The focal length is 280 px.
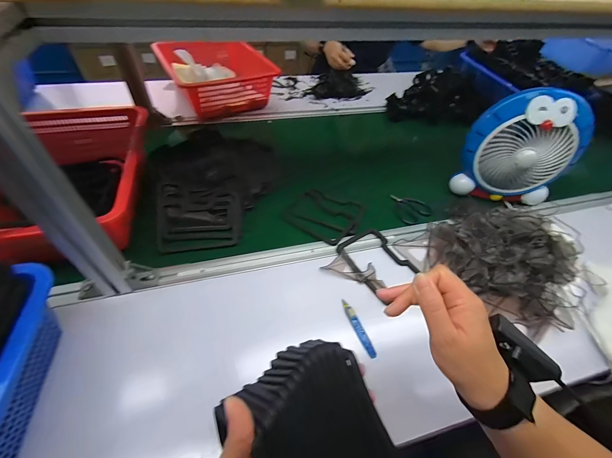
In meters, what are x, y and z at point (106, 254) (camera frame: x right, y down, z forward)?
(-0.290, 0.038, 0.408)

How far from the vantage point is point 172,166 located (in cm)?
57.8

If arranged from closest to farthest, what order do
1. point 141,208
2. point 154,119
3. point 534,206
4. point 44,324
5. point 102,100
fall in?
point 44,324 < point 141,208 < point 534,206 < point 154,119 < point 102,100

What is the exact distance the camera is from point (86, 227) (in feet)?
1.208

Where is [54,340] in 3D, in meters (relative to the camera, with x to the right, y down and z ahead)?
(-0.349, 0.155, 0.388)

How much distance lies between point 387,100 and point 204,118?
0.598 metres

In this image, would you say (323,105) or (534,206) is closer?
(534,206)

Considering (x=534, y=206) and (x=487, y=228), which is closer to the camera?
(x=487, y=228)

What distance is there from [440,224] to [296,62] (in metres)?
1.981

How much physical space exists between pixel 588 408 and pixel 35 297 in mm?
1101

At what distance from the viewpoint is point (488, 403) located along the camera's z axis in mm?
243

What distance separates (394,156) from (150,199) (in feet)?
3.603

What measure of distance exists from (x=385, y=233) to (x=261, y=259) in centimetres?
26.6

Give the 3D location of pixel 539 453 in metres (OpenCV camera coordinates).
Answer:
(0.227, 0.218, 0.272)

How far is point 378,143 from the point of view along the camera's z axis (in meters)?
1.345

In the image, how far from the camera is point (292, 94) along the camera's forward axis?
100.3 centimetres

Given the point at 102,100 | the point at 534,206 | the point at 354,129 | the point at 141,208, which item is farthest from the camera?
the point at 354,129

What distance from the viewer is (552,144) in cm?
57.0

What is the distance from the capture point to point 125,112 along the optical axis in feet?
2.180

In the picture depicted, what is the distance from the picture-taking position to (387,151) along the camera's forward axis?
134.0cm

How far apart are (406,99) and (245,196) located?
0.659 m

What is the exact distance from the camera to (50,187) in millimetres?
312

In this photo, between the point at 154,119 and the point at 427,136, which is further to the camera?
the point at 427,136
